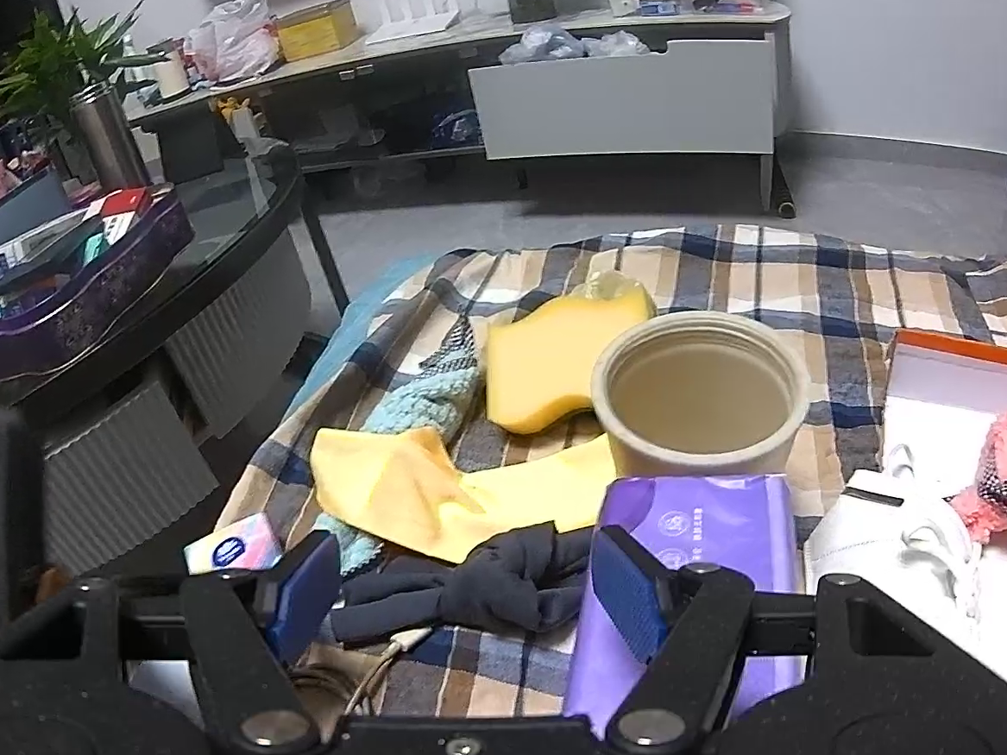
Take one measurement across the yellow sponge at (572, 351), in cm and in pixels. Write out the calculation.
True size ≈ 10.0 cm
Opposite edges: (487, 394), (655, 311)
Size in pixels = √((655 − 487)² + (394 − 311)²) = 187 px
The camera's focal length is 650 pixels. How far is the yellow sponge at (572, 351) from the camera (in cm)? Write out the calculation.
Depth = focal length × true size / size in pixels = 650 × 10.0 / 187 = 34.8 cm
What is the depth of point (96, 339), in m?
0.450
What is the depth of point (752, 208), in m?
1.224
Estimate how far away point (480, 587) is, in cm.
24.6
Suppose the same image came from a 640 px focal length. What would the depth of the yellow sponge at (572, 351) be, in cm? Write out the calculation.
Depth = focal length × true size / size in pixels = 640 × 10.0 / 187 = 34.2 cm
